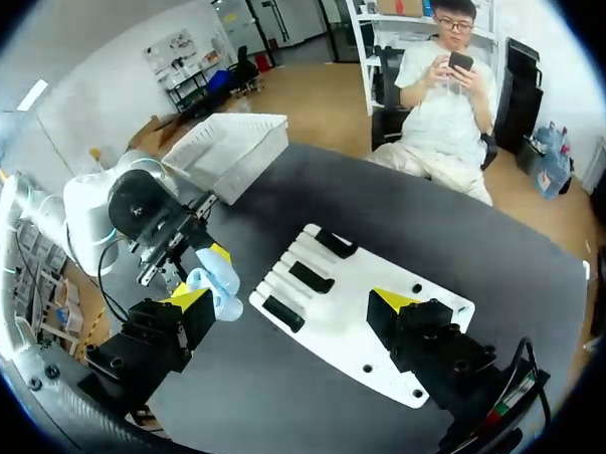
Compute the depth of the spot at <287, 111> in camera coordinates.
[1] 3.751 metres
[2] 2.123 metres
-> [2] 2.123 metres
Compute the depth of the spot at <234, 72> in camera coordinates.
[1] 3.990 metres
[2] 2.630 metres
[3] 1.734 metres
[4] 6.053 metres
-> [2] 2.630 metres
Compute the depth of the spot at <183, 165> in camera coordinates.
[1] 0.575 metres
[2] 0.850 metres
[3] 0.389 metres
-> [1] 0.575 metres
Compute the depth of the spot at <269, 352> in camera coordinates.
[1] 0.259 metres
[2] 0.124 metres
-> [1] 0.259 metres
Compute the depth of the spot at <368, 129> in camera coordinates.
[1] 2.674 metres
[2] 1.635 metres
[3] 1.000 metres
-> [2] 1.635 metres
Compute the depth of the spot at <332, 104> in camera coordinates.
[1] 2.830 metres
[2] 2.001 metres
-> [2] 2.001 metres
